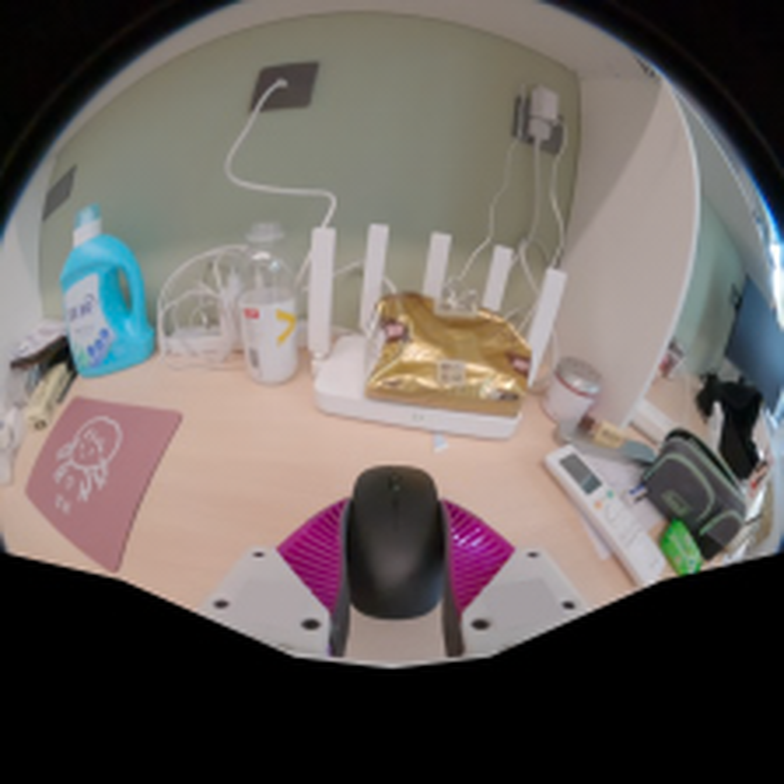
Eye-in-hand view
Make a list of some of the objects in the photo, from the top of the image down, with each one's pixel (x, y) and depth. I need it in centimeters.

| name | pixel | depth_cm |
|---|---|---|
| clear plastic bottle | [267, 313] | 29.4 |
| white can | [267, 320] | 29.8 |
| gold foil snack bag | [418, 355] | 28.9 |
| white wifi router | [341, 365] | 34.2 |
| white can | [575, 386] | 32.2 |
| white remote control | [603, 509] | 22.6 |

